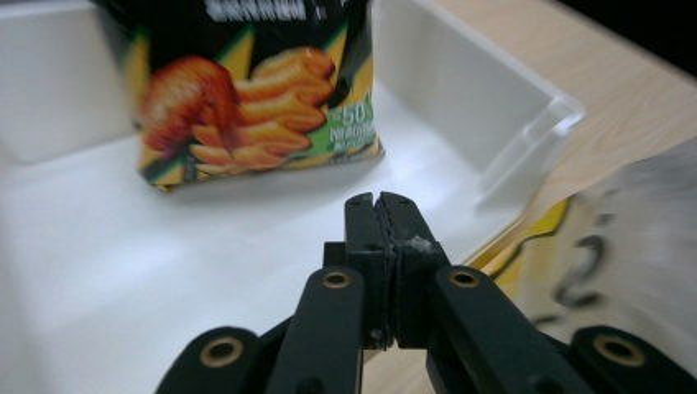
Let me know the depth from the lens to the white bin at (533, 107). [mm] 219 mm.
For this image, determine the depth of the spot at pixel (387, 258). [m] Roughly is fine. 0.08 m.
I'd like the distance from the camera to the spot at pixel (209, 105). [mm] 165 mm.
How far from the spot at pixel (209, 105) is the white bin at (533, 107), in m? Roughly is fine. 0.19 m.
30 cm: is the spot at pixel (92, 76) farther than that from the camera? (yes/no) No.
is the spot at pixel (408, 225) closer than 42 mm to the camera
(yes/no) No.
